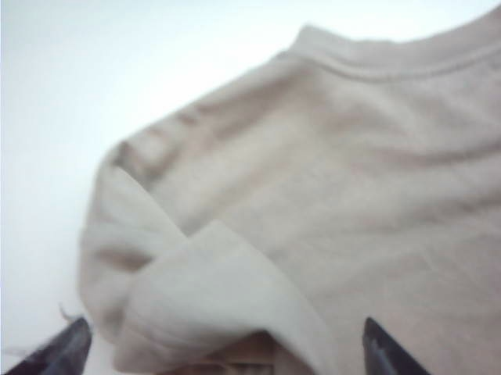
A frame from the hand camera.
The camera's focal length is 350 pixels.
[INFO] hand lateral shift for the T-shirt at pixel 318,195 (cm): right: 4.3
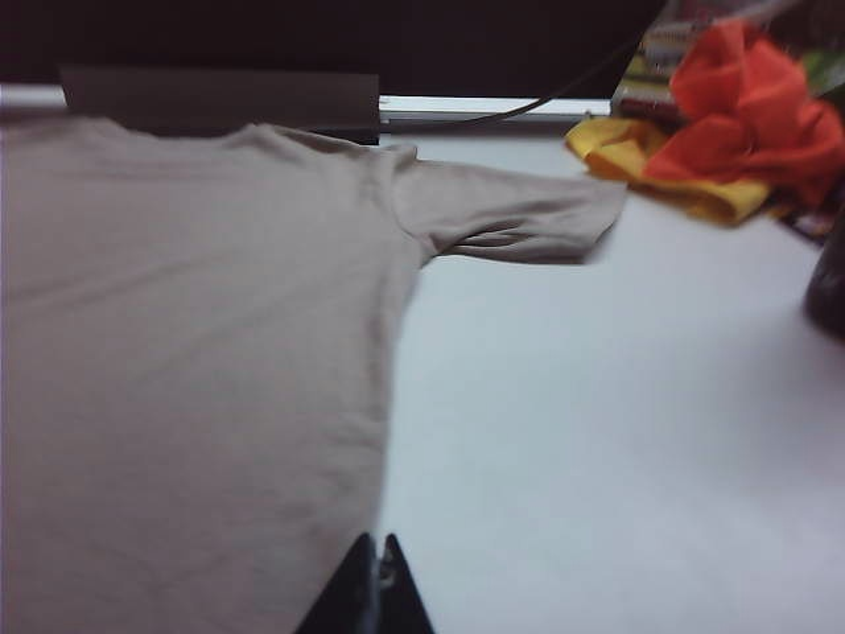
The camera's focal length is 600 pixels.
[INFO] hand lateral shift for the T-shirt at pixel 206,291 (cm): left: 14.8
